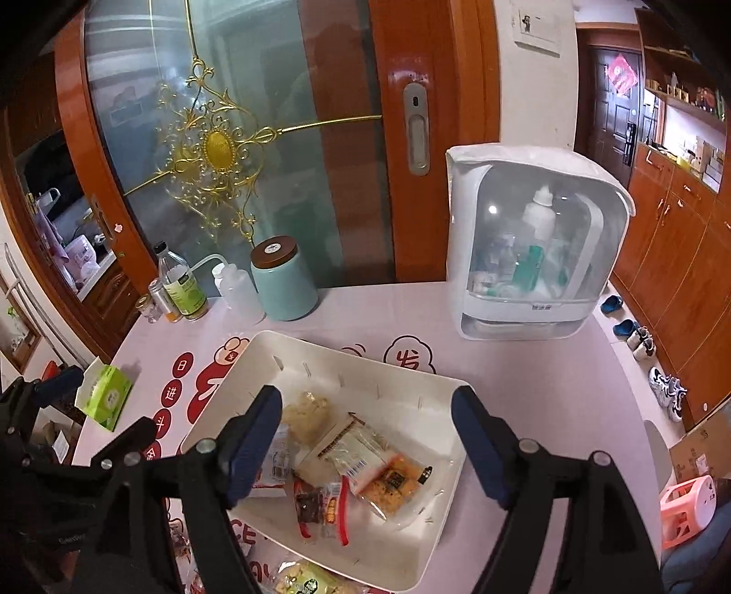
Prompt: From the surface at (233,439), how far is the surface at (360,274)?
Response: ~55.4 centimetres.

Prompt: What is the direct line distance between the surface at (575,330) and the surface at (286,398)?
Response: ~50.1 centimetres.

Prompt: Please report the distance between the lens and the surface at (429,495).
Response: ~26.3 centimetres.

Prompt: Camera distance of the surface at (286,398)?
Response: ~40.6 centimetres.

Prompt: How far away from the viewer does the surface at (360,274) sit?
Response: ~61.6 centimetres.

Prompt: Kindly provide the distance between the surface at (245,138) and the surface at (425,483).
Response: ~58.0 centimetres.

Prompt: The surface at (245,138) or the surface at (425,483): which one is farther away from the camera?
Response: The surface at (245,138).

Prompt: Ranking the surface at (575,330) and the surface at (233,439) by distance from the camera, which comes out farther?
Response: The surface at (575,330).

